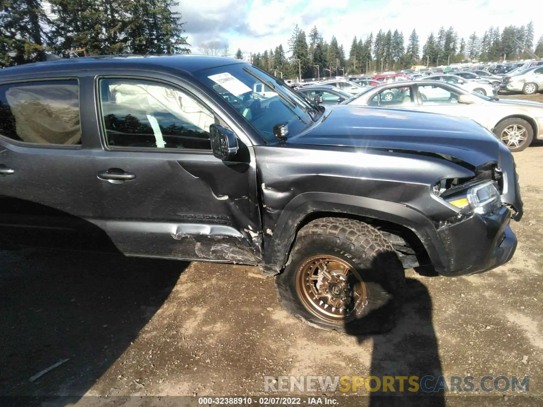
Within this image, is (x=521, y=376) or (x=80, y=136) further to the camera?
(x=80, y=136)

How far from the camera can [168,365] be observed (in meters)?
2.64

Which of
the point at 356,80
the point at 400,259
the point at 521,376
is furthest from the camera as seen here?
the point at 356,80

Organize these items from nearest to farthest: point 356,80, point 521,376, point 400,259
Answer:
point 521,376, point 400,259, point 356,80

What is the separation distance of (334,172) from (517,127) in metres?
6.77

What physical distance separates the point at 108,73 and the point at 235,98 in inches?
37.8

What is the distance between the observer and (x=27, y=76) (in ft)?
10.0

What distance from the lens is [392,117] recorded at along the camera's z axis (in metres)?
3.20

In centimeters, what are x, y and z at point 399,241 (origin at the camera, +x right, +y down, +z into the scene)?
(93, 28, 280)

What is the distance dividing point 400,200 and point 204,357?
1.69 m

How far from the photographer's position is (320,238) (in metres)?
2.54

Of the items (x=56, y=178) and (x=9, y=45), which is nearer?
(x=56, y=178)

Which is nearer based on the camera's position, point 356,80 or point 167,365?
point 167,365

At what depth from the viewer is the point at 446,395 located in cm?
224

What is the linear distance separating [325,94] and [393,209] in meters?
11.3

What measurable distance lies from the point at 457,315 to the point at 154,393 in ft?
7.23

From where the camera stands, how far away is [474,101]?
7.42 m

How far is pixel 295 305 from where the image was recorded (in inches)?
113

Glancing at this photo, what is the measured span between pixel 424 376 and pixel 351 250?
2.89ft

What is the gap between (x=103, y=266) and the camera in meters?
4.07

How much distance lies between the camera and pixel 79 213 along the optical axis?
10.0 ft

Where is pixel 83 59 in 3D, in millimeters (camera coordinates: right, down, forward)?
(-1588, -1218, 3254)

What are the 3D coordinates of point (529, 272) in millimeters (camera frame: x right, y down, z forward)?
(2227, 592, 3332)
